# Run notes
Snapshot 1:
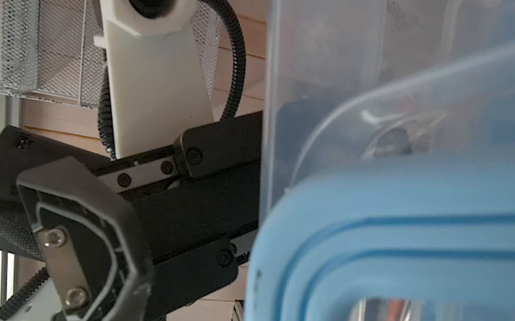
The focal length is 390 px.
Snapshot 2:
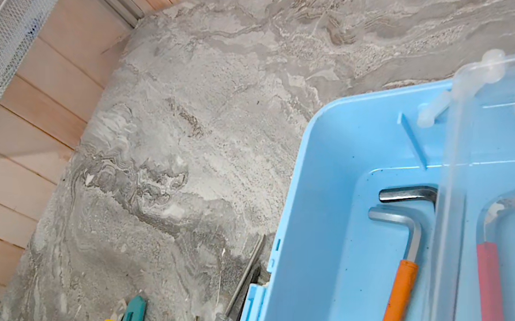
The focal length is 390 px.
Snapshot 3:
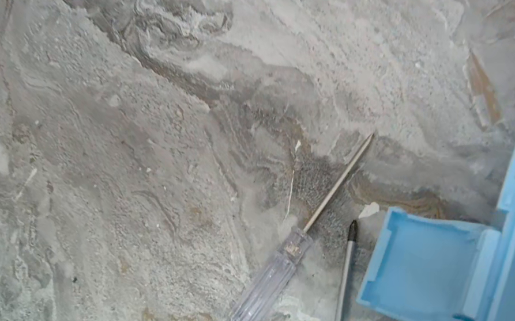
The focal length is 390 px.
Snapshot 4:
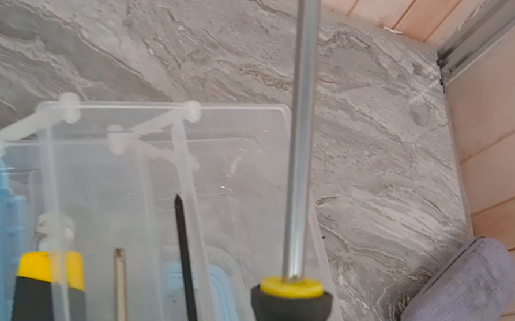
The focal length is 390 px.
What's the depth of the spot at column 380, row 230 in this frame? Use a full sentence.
The range from the camera to the spot at column 380, row 230 is 37.5 centimeters.

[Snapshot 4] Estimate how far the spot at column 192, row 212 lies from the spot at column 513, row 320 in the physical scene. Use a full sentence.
distance from the spot at column 513, row 320 to the spot at column 192, row 212 is roughly 42.1 centimeters

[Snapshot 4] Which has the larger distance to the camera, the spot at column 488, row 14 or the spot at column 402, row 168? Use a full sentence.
Checking the spot at column 488, row 14 against the spot at column 402, row 168, the farther from the camera turns out to be the spot at column 488, row 14.

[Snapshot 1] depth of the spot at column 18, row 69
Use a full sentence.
The z-distance from the camera to the spot at column 18, row 69 is 58.4 centimeters.

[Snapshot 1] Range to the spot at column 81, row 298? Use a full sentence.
From where the picture was taken, the spot at column 81, row 298 is about 13.4 centimeters away.

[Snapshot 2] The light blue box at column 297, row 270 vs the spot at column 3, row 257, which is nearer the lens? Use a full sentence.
Of the light blue box at column 297, row 270 and the spot at column 3, row 257, the lower depth value goes to the light blue box at column 297, row 270.

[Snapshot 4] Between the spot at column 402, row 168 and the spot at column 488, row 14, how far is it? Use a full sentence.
A string stretched from the spot at column 488, row 14 to the spot at column 402, row 168 would measure 22.7 centimeters.

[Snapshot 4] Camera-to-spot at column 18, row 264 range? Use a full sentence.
The spot at column 18, row 264 appears at a camera distance of 18.4 centimeters.

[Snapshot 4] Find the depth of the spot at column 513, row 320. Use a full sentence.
From the look of it, the spot at column 513, row 320 is 41.5 centimeters from the camera.

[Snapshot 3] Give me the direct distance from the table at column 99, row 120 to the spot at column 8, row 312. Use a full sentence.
distance from the table at column 99, row 120 to the spot at column 8, row 312 is roughly 15.2 centimeters

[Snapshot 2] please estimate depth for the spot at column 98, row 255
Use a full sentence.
Along the camera's viewing axis, the spot at column 98, row 255 is 46.7 centimeters out.

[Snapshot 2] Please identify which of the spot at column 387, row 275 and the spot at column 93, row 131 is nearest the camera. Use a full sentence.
The spot at column 387, row 275 and the spot at column 93, row 131 differ in depth, and the closer of them is the spot at column 387, row 275.

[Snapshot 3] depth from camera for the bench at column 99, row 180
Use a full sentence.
The camera's distance to the bench at column 99, row 180 comes out to 29.9 centimeters.

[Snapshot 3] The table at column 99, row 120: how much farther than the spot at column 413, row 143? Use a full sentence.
The offset in depth of the table at column 99, row 120 relative to the spot at column 413, row 143 is 8.6 centimeters.

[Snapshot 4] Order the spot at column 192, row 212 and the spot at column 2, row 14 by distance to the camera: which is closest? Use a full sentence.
Measured from the camera, the closer of the spot at column 192, row 212 and the spot at column 2, row 14 is the spot at column 192, row 212.

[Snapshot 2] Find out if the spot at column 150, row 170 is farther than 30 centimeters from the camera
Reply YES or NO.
YES.

